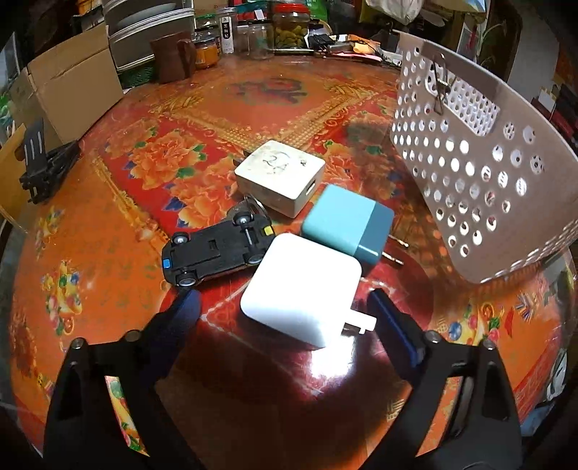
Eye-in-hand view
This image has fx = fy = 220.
Looking at this photo, is point (178, 50) or point (279, 380) farther from where the picture was taken? -> point (178, 50)
What is the distance between the camera and point (393, 341)? -> about 7.4 centimetres
Which is the closer of the two, point (366, 344) or point (374, 131)? -> point (366, 344)
Is the distance from the camera to point (188, 107) smaller than the distance from the camera to point (96, 186)? -> no
